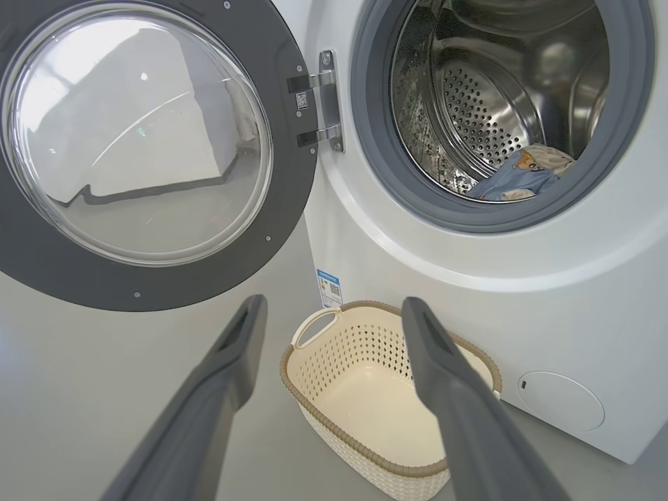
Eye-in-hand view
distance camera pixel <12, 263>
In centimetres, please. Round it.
36 cm.
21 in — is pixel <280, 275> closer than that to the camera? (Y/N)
N.
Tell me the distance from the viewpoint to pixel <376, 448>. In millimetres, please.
484 mm.
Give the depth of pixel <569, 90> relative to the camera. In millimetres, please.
520 mm.
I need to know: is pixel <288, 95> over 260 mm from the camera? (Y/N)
Y.
